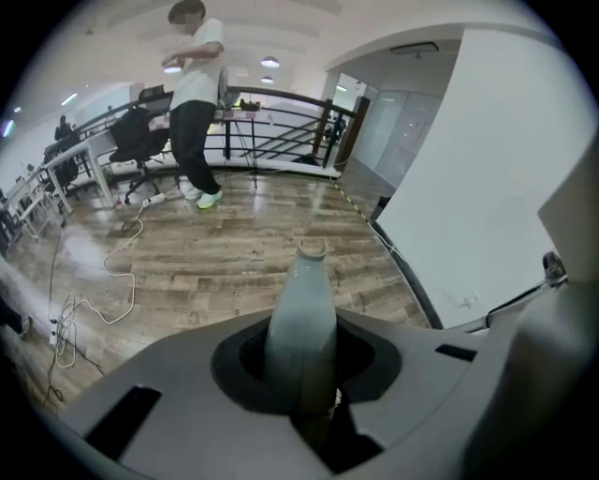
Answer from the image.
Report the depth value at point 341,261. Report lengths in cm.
100.7 centimeters.
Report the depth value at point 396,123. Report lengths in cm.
249.3 centimeters.
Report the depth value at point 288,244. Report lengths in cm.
100.3 centimeters.
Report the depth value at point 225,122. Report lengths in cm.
123.4 centimeters.
